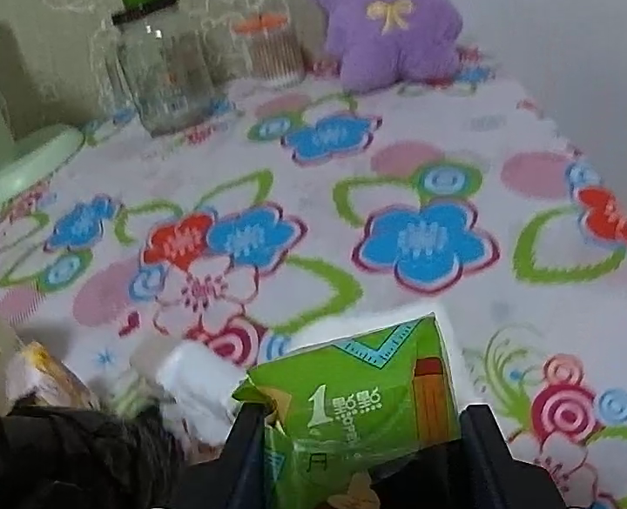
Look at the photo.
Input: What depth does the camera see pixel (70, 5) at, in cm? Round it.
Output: Roughly 59 cm.
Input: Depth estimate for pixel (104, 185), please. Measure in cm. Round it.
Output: Depth: 48 cm.
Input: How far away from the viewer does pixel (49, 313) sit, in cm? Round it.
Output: Somewhere near 34 cm.
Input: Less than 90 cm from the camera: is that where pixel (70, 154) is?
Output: yes
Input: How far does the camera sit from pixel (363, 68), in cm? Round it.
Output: 49 cm, roughly.
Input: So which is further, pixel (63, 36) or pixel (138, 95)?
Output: Pixel (63, 36) sits farther back.
